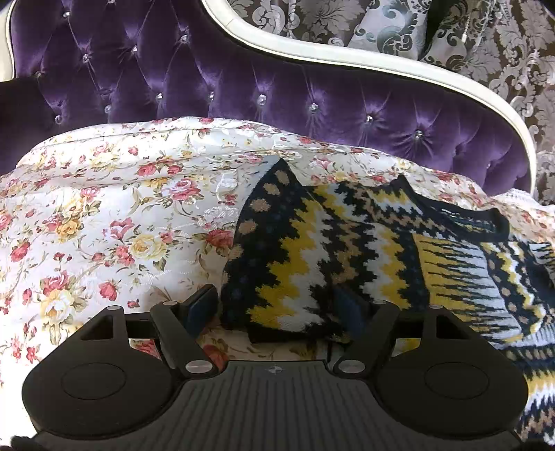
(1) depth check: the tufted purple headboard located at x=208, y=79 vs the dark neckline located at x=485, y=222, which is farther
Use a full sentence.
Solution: In terms of distance to the camera, between the tufted purple headboard located at x=208, y=79 and the dark neckline located at x=485, y=222 the larger belongs to the tufted purple headboard.
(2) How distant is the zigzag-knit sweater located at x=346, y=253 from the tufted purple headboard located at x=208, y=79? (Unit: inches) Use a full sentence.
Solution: The straight-line distance between the tufted purple headboard located at x=208, y=79 and the zigzag-knit sweater located at x=346, y=253 is 15.1 inches.
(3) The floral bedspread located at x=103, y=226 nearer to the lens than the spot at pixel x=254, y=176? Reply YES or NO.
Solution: YES.
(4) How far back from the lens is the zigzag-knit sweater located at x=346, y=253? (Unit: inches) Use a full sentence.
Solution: The camera is separated from the zigzag-knit sweater located at x=346, y=253 by 6.5 inches.
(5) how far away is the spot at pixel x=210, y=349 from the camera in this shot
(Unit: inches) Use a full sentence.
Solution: The spot at pixel x=210, y=349 is at a depth of 4.5 inches.
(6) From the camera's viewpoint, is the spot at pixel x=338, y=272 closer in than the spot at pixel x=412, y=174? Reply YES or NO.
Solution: YES.
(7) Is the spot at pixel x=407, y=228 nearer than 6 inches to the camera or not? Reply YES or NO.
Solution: NO.
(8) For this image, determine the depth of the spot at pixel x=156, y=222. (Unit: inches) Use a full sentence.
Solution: The range from the camera to the spot at pixel x=156, y=222 is 7.3 inches.
